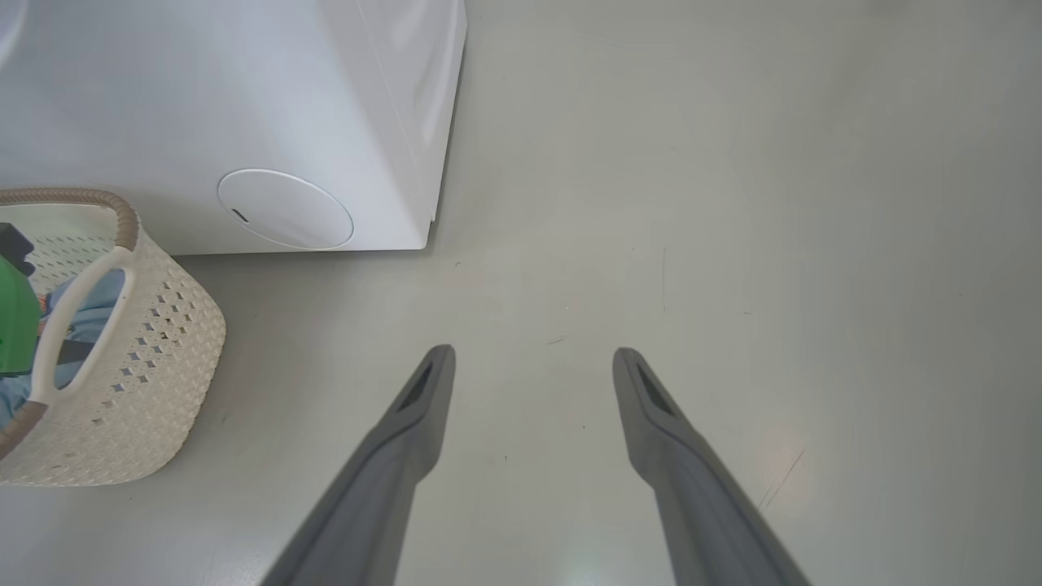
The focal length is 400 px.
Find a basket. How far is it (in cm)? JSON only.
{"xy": [95, 432], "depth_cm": 24.9}
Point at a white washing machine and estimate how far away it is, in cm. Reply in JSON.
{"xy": [251, 112], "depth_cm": 25.0}
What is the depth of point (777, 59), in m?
0.521
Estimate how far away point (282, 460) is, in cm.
31.6
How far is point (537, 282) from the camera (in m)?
0.376
